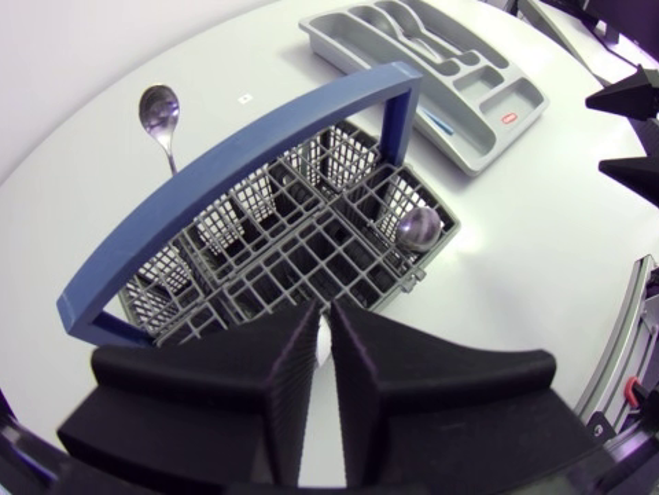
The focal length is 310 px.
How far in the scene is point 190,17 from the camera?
44.2 cm

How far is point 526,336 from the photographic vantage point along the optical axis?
29.2cm

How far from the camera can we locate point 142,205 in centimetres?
9.6

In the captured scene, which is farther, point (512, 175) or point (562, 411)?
point (512, 175)

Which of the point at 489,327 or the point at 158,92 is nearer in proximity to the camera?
the point at 158,92

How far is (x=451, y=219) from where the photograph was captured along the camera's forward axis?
0.21 meters

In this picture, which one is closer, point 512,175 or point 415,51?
point 512,175

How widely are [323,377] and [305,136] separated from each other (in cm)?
23.3

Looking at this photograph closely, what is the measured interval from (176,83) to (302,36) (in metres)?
0.24

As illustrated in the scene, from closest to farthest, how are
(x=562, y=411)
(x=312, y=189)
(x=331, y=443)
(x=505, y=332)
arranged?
(x=562, y=411) → (x=312, y=189) → (x=331, y=443) → (x=505, y=332)

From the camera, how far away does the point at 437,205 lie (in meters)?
0.21

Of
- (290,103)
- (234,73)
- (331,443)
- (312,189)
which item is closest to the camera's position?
(290,103)

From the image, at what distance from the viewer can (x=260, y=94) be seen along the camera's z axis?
0.41m

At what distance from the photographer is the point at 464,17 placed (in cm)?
54.4

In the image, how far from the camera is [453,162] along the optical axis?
14.58 inches

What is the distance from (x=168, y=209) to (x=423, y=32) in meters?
0.57

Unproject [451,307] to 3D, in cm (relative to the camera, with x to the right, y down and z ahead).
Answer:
(12.6, 6.4, 30.4)

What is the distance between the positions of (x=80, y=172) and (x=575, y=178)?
78.0 cm

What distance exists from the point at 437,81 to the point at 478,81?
0.377ft

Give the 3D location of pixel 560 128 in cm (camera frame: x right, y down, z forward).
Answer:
(42.0, -20.4, 41.7)

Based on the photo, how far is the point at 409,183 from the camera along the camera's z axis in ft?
0.73

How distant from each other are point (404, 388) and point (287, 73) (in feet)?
1.60

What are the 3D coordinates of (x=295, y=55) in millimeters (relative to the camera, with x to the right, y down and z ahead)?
(-55, -316, 444)
